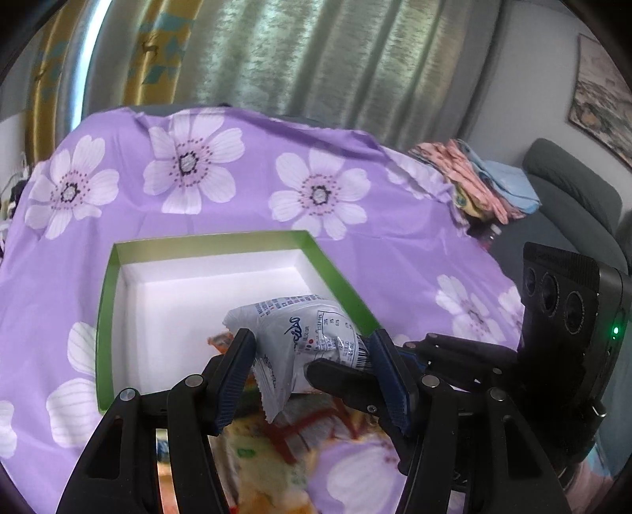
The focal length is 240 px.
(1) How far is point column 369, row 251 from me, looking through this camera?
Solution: 19 inches.
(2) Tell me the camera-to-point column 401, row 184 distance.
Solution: 23 inches.
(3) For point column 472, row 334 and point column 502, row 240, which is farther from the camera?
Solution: Point column 502, row 240.
